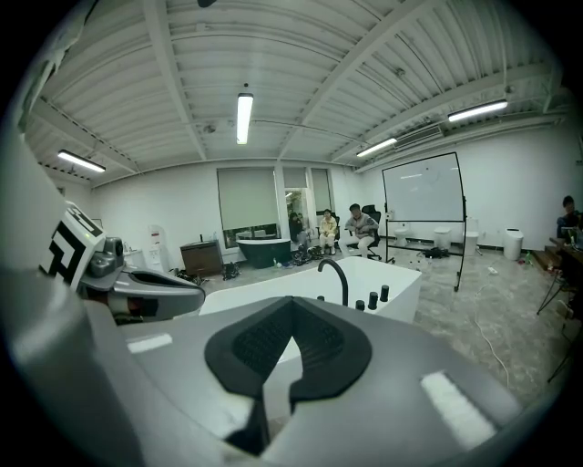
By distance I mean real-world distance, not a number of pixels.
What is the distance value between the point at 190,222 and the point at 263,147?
98.09 inches

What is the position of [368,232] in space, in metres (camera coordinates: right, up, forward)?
(1.250, -0.026, 2.186)

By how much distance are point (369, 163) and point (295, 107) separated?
3141 millimetres

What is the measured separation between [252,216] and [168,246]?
2.259 meters

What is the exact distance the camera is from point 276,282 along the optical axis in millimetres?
1087

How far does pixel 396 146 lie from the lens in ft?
8.554

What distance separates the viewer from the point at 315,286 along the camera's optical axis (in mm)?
1193

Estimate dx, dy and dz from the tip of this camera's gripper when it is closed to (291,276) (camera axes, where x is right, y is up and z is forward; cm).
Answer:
(-1.9, -34.1, 103.3)

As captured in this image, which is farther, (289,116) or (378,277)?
(289,116)

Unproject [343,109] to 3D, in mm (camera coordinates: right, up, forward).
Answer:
(838, 2075, 1845)

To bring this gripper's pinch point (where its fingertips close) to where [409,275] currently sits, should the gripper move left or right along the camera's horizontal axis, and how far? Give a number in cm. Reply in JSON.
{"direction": "right", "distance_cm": 86.7}

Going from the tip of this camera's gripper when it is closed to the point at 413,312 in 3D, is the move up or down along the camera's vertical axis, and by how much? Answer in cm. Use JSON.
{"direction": "down", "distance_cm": 61.3}

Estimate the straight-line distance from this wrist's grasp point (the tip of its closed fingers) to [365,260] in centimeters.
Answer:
138.0

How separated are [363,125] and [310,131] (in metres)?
1.126

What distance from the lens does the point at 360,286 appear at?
1.246m

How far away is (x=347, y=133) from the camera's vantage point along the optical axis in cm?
263.5

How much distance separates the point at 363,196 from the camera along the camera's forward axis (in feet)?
14.984

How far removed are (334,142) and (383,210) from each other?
8.374ft

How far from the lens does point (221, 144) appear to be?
8.203 feet

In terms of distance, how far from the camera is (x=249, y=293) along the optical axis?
39.32 inches

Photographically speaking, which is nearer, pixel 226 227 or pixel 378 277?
pixel 378 277

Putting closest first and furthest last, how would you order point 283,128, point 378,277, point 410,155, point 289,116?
point 378,277 → point 289,116 → point 283,128 → point 410,155

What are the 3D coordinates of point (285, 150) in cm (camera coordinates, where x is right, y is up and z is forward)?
(-22.5, 188.7, 299.6)

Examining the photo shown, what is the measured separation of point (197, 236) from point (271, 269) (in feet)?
6.410

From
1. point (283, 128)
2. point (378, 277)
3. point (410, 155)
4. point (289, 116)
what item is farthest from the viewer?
point (410, 155)

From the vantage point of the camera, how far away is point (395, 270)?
3.133 ft

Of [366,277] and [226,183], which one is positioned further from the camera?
[226,183]
